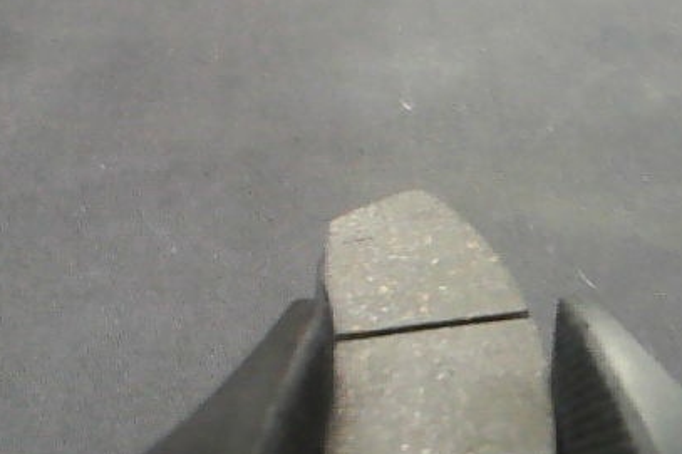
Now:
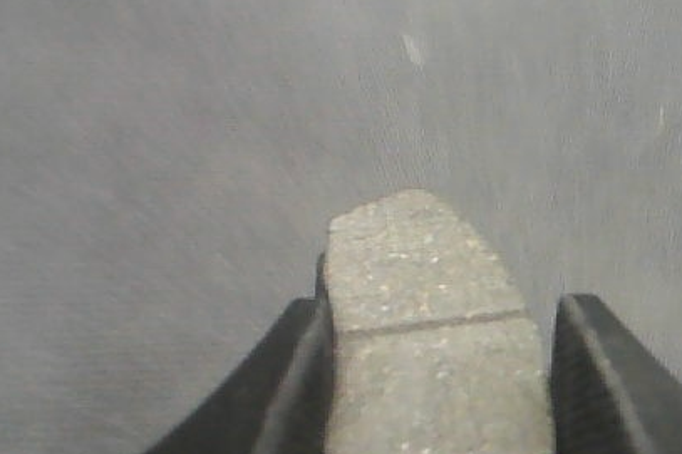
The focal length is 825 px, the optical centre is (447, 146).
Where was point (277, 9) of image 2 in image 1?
[344, 88]
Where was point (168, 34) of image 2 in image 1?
[286, 102]
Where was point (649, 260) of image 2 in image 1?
[561, 184]
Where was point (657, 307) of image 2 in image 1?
[568, 204]
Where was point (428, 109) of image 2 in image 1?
[431, 126]
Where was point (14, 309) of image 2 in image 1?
[216, 218]
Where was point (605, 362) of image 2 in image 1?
on the gripper
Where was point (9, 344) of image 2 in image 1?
[215, 232]
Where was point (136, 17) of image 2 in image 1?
[268, 96]
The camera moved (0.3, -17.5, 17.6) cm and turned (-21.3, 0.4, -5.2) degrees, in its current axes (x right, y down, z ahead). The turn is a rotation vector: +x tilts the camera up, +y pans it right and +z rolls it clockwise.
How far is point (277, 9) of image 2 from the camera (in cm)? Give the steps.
Same point in image 1: (344, 88)
Lens distortion: small
Corrected for the turn = (344, 88) rotated by (21.3, -0.4, 5.2) degrees = (348, -255)
Shift in y = -255 − 9 = -264 px
Pixels from centre = -255 − 146 = -401 px
Depth = (focal length × move down − pixels from centre × move ahead) ÷ shift = (825 × (-17.5) − (-401) × 17.6) ÷ (-264) = (-14437.5 − (-7057.6)) ÷ (-264) = -7379.9 ÷ (-264) = 28.0 cm
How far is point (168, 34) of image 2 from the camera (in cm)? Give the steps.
Same point in image 1: (286, 102)
Lens distortion: small
Corrected for the turn = (286, 102) rotated by (21.3, -0.4, 5.2) degrees = (284, -244)
Shift in y = -244 − 34 = -278 px
Pixels from centre = -244 − 146 = -390 px
Depth = (focal length × move down − pixels from centre × move ahead) ÷ shift = (825 × (-17.5) − (-390) × 17.6) ÷ (-278) = (-14437.5 − (-6864)) ÷ (-278) = -7573.5 ÷ (-278) = 27.2 cm
